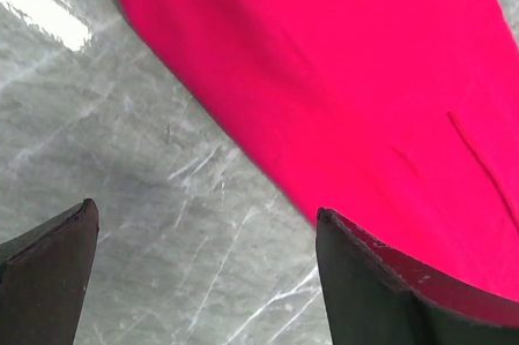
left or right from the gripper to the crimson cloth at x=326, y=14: right
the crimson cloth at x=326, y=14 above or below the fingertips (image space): above
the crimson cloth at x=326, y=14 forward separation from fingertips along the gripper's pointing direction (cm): 19.3
